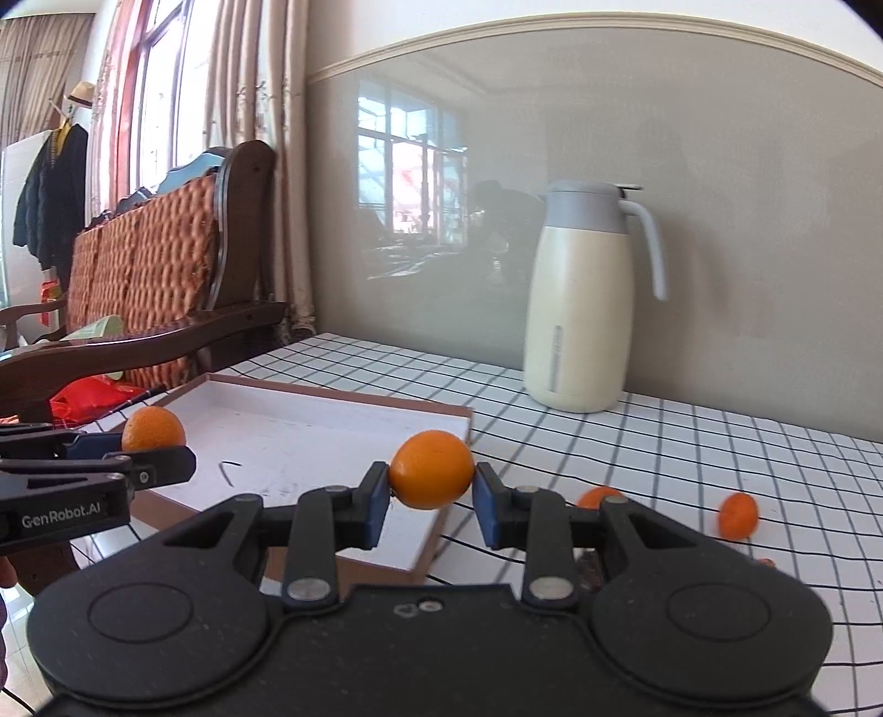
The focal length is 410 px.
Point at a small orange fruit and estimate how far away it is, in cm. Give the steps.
Location: (434, 466)
Endpoints: (414, 436), (447, 503)
Apparent size = √((447 - 414)² + (503 - 436)²) = 75 px
Physical size ≈ 2.7 cm
Depth = focal length · physical size / apparent size = 410 · 2.7 / 75 = 14.8 cm
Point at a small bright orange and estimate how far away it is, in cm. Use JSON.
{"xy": [737, 516], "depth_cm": 23.9}
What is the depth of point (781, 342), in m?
0.416
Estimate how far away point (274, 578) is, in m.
0.216
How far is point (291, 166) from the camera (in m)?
0.712
